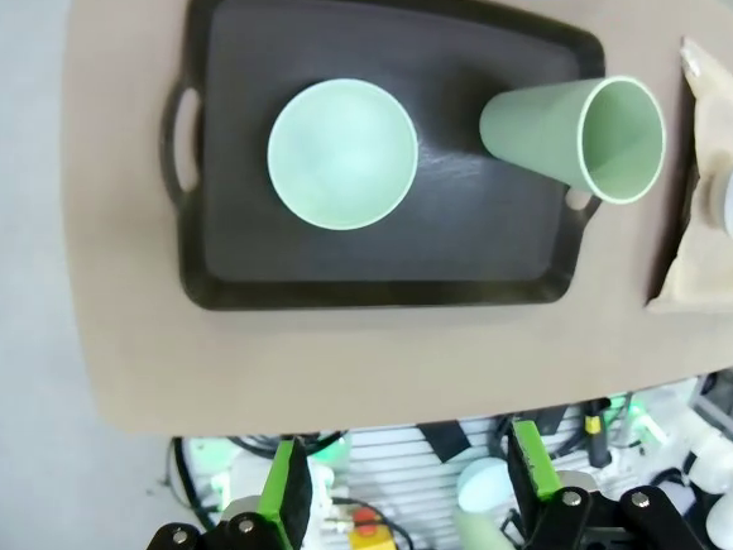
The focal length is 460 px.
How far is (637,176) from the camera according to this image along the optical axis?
12.22 inches

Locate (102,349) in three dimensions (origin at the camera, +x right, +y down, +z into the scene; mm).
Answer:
(-256, 71, 392)

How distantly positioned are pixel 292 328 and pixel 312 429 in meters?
0.138

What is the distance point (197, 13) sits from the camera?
12.67 inches

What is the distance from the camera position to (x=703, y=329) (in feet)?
2.274

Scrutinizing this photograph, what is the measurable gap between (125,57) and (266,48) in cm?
12.1

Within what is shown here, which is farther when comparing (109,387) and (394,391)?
(394,391)

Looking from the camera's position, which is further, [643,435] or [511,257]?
[643,435]

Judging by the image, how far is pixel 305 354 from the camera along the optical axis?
0.471 m

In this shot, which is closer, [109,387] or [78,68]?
[78,68]

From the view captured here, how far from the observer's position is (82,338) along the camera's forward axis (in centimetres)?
38.1

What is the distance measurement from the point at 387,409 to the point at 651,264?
1.499ft

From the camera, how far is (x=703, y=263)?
0.557 meters

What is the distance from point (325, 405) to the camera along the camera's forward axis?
1.652 feet

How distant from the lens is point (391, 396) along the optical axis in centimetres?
53.1

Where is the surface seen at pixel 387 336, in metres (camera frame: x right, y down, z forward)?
(0.023, 0.068, 0.499)

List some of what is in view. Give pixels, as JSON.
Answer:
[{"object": "rack", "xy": [396, 459]}]

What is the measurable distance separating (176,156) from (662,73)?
24.78 inches
